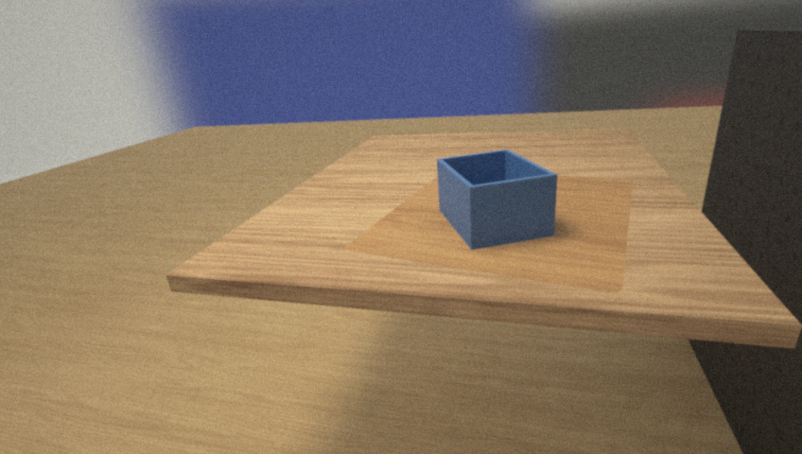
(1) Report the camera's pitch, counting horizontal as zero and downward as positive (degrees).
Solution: 23°
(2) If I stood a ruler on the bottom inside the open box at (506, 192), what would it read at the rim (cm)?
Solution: 8.3 centimetres
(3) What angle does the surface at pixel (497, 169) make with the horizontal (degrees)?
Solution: 90°
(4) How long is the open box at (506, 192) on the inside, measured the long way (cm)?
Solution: 14.5 centimetres
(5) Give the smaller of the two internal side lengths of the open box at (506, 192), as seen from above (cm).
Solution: 10.8 centimetres
